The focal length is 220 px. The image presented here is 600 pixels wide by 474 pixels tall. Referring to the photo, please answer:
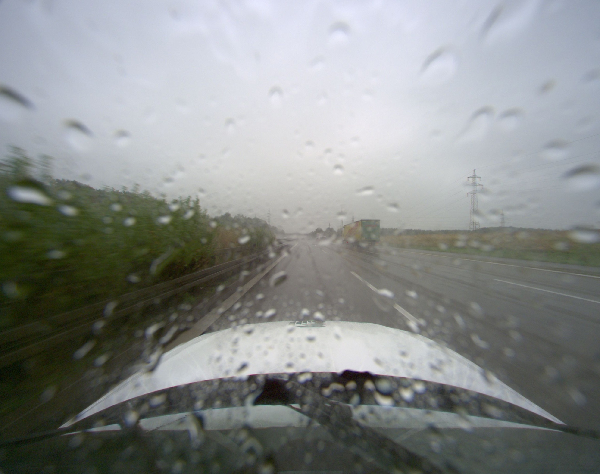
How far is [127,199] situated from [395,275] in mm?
8327

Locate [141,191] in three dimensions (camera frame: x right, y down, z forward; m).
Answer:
(-2.79, -0.74, 3.84)

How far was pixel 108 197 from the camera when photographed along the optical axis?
11.0ft

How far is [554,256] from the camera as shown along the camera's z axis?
590 inches

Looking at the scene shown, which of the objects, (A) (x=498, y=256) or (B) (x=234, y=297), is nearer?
(B) (x=234, y=297)

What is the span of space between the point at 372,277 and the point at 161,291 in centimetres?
2805

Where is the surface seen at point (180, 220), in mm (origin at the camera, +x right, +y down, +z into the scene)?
(-2373, -292, 4307)

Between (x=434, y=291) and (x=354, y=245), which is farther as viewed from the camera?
(x=354, y=245)

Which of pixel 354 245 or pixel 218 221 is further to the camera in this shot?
pixel 354 245

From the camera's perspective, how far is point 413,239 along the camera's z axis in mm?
39636

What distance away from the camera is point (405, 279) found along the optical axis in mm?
7955

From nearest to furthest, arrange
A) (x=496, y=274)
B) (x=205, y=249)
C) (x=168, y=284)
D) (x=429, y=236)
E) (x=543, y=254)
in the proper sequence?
(x=168, y=284), (x=205, y=249), (x=496, y=274), (x=543, y=254), (x=429, y=236)

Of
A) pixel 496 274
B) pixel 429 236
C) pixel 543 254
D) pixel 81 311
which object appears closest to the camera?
pixel 81 311

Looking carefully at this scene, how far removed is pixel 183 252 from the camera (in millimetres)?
4190

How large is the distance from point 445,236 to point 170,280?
33509mm

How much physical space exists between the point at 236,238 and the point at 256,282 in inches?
119

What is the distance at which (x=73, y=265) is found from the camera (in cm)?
241

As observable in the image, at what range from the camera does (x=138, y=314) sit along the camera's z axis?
3.45 m

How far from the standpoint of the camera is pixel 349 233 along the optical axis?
2997cm

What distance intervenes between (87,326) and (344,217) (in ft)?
94.5

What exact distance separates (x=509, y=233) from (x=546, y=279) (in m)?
20.2

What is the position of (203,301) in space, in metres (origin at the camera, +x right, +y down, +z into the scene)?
(-2.18, 1.40, 4.84)

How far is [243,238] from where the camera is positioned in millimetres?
10446
